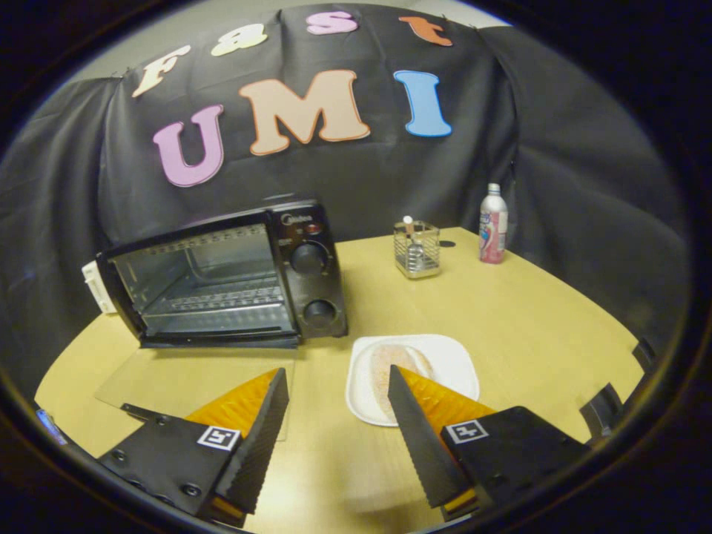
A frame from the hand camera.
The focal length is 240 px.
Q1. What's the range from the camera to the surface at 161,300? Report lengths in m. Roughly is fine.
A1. 0.32 m.

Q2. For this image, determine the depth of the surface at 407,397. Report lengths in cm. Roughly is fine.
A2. 10 cm.

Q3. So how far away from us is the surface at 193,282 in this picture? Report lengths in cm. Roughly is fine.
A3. 43 cm.

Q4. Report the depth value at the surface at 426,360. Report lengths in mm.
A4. 257 mm.

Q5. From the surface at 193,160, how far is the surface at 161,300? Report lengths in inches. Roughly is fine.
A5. 23 in.

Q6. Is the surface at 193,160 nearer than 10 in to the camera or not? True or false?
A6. False.

